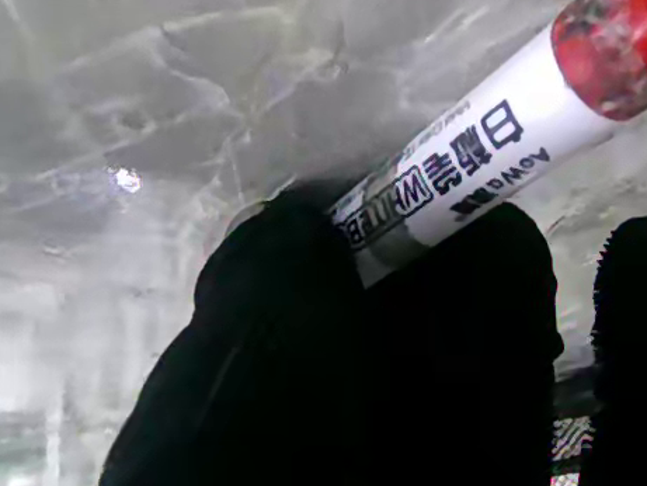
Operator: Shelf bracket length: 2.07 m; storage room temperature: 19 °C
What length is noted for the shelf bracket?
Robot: 2.07 m
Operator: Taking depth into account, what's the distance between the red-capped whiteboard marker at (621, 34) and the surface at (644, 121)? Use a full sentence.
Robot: Going straight from the red-capped whiteboard marker at (621, 34) to the surface at (644, 121) covers 0.050 m.
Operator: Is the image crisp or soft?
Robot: It is rather soft and grainy, with fine detail smeared.
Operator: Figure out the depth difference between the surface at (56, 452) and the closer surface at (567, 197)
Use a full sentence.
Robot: In this image, the surface at (56, 452) is behind the surface at (567, 197) by roughly 0.183 m.
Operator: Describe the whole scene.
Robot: Black gripper fingers reach in from the bottom of the photo, with a white and red whiteboard marker at their tips. Behind them is a shiny grey surface with pale, marble-like veins. A bright spot of light reflects off the surface on the left.
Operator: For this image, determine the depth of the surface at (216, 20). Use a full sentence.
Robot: From the lens, the surface at (216, 20) is about 0.082 m away.
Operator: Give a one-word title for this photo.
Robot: Marker
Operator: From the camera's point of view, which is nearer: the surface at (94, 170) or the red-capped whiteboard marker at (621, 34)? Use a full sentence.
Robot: Of the surface at (94, 170) and the red-capped whiteboard marker at (621, 34), the lower depth value goes to the red-capped whiteboard marker at (621, 34).
